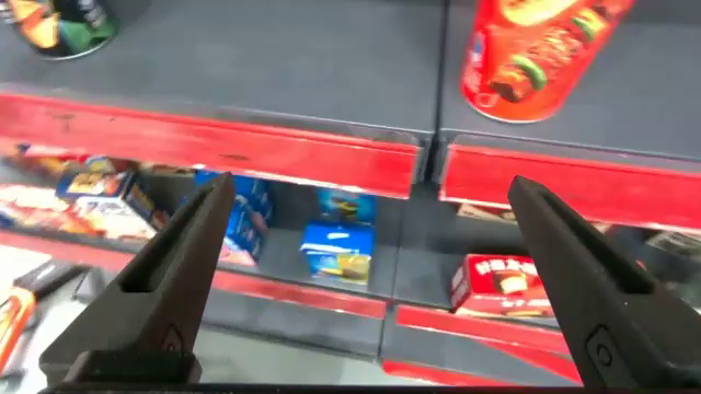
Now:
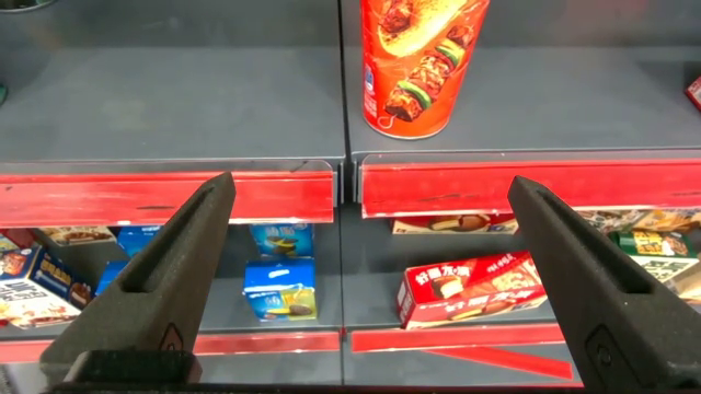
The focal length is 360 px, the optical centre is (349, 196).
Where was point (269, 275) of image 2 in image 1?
[329, 235]
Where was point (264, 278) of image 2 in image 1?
[323, 238]
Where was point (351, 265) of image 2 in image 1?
[410, 239]
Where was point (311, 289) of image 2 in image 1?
[367, 257]
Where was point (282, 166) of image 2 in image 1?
[364, 134]
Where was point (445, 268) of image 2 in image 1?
[510, 262]
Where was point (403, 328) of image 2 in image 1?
[452, 313]
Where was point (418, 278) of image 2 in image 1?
[479, 267]
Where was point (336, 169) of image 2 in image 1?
[422, 144]
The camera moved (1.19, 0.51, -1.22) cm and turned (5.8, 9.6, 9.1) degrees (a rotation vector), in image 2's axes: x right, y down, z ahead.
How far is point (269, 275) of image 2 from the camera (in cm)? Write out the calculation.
Same point in image 1: (329, 235)
Lens distortion: small
Without the rotation = (329, 235) rotated by (-5.8, -9.6, -9.1) degrees = (276, 281)
Shift in x = 276 − 269 = 7 px, too small to triangulate
Depth ≈ 46.7 cm
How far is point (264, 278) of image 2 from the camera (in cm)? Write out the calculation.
Same point in image 1: (323, 238)
Lens distortion: small
Without the rotation = (323, 238) rotated by (-5.8, -9.6, -9.1) degrees = (271, 286)
Shift in y = 286 − 278 = 8 px, too small to triangulate
Depth ≈ 46.5 cm
